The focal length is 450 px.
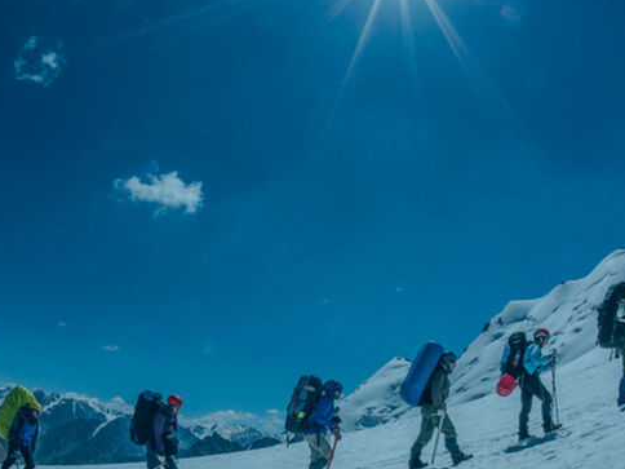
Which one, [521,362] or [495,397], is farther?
[495,397]

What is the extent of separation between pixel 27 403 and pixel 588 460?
11.4 meters

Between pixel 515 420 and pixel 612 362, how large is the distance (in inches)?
365

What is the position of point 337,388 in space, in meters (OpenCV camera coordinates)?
(0.57, 3.27, 9.50)

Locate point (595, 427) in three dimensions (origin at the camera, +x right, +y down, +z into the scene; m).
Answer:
(5.76, 3.91, 8.80)

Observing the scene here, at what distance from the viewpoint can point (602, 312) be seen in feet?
35.3

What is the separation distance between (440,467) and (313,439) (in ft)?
9.51

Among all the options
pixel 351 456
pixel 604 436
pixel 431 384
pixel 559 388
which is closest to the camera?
pixel 604 436

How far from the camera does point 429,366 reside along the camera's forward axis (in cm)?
953

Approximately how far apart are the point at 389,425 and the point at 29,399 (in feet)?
53.0

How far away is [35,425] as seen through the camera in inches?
407

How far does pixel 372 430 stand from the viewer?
71.4ft

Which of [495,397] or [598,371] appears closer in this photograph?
[598,371]

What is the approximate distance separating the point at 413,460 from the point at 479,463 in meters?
1.40

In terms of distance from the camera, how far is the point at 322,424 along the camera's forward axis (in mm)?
9193

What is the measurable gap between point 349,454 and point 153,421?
8.11 meters

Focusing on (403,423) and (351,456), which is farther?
(403,423)

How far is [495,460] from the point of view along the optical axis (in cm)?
871

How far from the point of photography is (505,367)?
33.7 ft

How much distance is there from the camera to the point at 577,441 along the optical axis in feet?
27.0

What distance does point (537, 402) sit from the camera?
54.9 ft

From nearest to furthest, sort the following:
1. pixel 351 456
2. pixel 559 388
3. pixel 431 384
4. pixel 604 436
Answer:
1. pixel 604 436
2. pixel 431 384
3. pixel 351 456
4. pixel 559 388

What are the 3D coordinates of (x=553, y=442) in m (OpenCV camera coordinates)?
(4.88, 4.20, 8.81)
